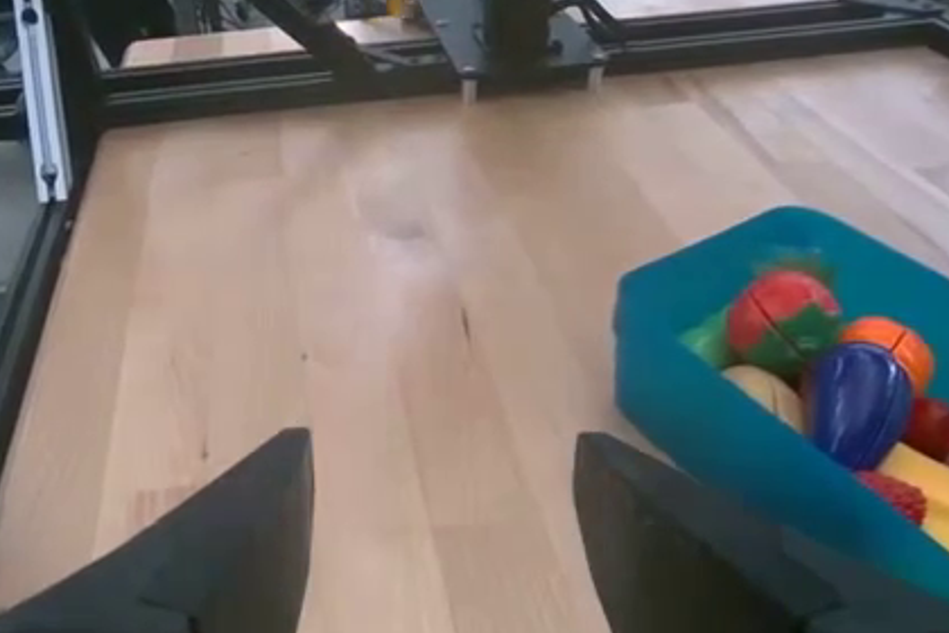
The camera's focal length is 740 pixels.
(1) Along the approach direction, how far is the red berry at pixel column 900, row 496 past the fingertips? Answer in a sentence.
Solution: Along the gripper's pointing direction, the red berry at pixel column 900, row 496 lies ahead of the fingertips by 12.6 centimeters.
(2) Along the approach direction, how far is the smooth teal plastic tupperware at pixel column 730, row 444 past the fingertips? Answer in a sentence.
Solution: Along the gripper's pointing direction, the smooth teal plastic tupperware at pixel column 730, row 444 lies ahead of the fingertips by 16.6 centimeters.
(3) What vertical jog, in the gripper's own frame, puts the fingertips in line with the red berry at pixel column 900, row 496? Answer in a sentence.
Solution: The TCP, moving up or down in the gripper's frame to center on the red berry at pixel column 900, row 496, needs to go 8.2 centimeters down.
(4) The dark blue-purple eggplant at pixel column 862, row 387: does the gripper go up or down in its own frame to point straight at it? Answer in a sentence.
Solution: To aim directly at the dark blue-purple eggplant at pixel column 862, row 387, the end effector must shift, in its own frame, down.
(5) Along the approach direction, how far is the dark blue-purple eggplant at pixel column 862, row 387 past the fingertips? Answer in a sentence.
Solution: Along the gripper's pointing direction, the dark blue-purple eggplant at pixel column 862, row 387 lies ahead of the fingertips by 16.1 centimeters.
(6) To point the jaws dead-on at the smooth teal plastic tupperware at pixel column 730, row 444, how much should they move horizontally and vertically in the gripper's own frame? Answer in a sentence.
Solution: To center the smooth teal plastic tupperware at pixel column 730, row 444 on the tool axis, the gripper moves 12.8 centimeters to the right and 8.3 centimeters down.
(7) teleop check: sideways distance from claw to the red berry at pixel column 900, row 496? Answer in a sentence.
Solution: To be in line with the red berry at pixel column 900, row 496, the fingertips should slide 17.0 centimeters to the right.
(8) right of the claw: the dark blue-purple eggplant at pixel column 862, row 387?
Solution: Yes.
